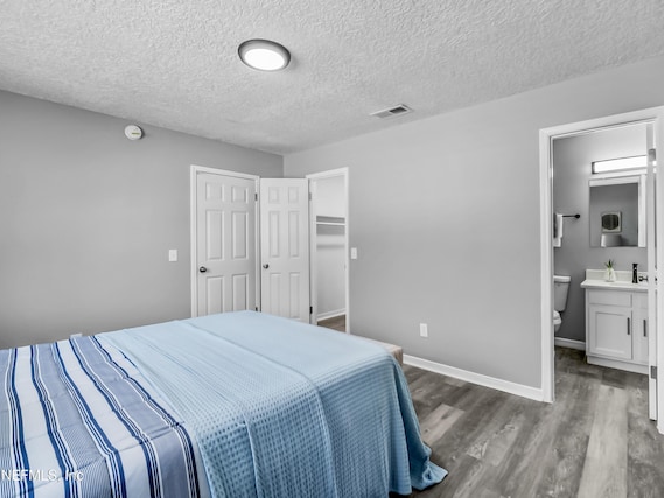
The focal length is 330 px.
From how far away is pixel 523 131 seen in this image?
262 centimetres

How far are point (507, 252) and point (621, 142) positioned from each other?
2115 millimetres

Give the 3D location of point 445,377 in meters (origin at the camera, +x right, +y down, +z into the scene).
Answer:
(1.03, 1.16, 3.03)

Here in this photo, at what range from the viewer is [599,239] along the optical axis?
12.0 feet

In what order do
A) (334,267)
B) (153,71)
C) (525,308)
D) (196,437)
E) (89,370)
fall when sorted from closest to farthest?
(196,437), (89,370), (153,71), (525,308), (334,267)

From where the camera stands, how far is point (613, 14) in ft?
5.58

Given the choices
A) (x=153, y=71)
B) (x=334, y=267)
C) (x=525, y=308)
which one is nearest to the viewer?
(x=153, y=71)

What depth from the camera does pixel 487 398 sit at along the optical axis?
103 inches

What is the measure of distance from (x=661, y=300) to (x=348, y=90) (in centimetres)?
251

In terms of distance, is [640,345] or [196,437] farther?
[640,345]

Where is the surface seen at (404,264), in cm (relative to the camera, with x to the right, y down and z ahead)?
(73, 15, 335)

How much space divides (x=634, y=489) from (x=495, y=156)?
225 centimetres

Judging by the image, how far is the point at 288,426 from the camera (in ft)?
3.82

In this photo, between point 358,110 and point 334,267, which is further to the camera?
point 334,267

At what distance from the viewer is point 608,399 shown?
8.48 ft

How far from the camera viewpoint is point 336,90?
2.54 m

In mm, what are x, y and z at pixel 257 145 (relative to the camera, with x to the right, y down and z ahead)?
(-892, -1239, 3962)

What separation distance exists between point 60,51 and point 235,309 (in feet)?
8.86

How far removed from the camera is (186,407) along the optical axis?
1114 mm

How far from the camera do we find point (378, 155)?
3.53 metres

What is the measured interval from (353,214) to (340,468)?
2.77 metres

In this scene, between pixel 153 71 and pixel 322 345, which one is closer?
pixel 322 345

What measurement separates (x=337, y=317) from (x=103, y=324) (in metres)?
3.26
